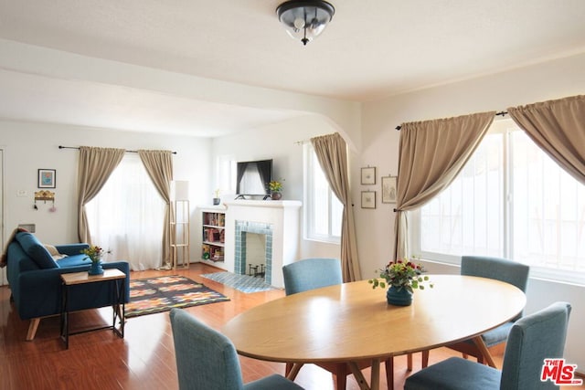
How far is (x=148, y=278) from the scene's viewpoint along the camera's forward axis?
6562mm

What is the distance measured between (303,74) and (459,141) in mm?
1545

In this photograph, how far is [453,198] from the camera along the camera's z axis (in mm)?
3936

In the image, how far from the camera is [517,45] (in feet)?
9.47

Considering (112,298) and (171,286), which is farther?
(171,286)

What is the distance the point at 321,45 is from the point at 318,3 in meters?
0.70

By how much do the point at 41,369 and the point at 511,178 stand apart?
4.20 m

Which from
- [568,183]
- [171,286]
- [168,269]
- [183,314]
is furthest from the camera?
[168,269]

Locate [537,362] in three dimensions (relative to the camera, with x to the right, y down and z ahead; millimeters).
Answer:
(980, 670, 1607)

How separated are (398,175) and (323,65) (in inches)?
59.3

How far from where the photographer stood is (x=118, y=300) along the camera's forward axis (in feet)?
13.7

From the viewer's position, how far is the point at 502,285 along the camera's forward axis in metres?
2.80

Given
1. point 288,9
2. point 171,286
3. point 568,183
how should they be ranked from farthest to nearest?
point 171,286
point 568,183
point 288,9

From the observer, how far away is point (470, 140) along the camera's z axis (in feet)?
11.8

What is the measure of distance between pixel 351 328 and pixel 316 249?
147 inches

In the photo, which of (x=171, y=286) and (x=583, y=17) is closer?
(x=583, y=17)

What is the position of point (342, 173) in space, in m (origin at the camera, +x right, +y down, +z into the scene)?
(0.62, -0.27, 4.96)

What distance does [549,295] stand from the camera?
3.21 meters

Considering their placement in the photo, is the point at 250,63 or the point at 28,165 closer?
the point at 250,63

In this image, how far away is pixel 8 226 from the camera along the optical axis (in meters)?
6.19

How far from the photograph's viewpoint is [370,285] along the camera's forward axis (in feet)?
9.19

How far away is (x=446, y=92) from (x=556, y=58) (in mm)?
948

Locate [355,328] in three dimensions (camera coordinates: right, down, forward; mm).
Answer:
(294, 626, 1883)
